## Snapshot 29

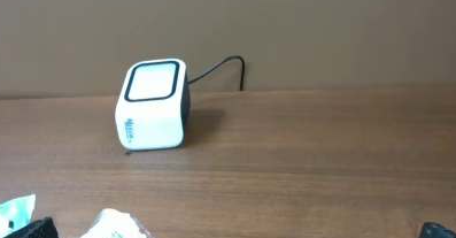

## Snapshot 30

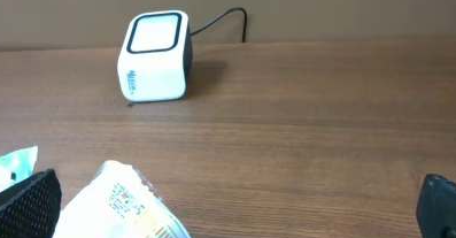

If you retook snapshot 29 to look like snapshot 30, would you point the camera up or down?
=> Down
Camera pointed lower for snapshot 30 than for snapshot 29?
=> Yes
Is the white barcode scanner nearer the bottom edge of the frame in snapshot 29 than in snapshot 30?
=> Yes
